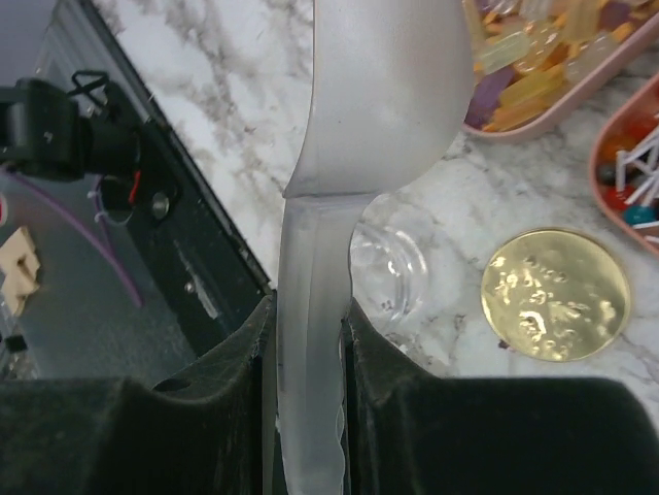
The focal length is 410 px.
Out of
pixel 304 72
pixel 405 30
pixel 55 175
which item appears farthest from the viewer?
pixel 55 175

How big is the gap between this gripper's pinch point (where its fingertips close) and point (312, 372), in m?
0.027

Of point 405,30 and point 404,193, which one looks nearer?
point 405,30

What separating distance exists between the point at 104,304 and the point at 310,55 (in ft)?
1.430

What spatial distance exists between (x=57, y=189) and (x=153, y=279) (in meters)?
0.267

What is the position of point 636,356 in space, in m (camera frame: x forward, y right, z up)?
(0.236, 0.180, -0.063)

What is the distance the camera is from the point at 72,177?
417 millimetres

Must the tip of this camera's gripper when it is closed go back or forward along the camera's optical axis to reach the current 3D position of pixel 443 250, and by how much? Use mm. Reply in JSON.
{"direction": "forward", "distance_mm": 147}

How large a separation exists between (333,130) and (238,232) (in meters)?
0.295

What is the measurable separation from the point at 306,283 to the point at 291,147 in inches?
9.67

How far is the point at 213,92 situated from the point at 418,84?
34.2 centimetres

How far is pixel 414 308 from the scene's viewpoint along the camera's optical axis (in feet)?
1.019

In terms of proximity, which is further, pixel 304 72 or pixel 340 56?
pixel 304 72

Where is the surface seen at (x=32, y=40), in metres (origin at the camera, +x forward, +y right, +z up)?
(0.592, -0.445, 0.310)

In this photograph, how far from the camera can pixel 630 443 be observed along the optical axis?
0.096ft

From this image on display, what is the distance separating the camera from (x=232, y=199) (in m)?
0.409

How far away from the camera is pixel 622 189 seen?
0.220 meters

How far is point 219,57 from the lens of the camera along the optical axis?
407 mm

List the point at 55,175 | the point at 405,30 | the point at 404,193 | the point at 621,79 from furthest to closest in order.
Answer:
1. the point at 55,175
2. the point at 404,193
3. the point at 621,79
4. the point at 405,30

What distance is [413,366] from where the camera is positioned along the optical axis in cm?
8.4

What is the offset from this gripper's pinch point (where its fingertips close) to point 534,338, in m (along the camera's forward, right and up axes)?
(0.106, 0.135, -0.037)

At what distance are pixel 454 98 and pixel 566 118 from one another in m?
0.161

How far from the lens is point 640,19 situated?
20.6cm

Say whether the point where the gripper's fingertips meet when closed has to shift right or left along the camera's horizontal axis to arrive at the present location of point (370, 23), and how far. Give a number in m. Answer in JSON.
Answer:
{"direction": "right", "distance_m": 0.017}

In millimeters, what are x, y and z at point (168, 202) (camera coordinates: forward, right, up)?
(457, -187, 54)

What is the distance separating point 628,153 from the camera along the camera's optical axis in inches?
8.46
